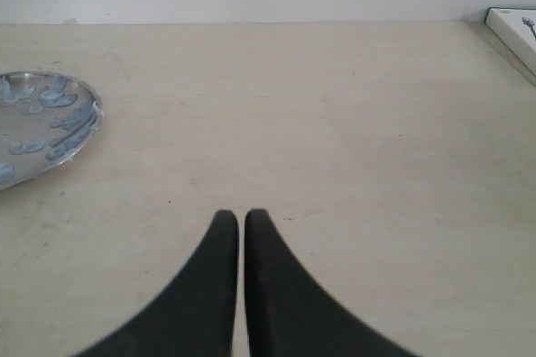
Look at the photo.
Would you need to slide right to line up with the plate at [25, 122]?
No
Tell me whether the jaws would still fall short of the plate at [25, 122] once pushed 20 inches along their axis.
No
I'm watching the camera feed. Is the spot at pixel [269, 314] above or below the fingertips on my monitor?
Below
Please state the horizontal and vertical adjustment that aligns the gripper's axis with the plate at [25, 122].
Left: 8.6 inches and down: 3.4 inches
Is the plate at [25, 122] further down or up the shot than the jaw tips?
Up
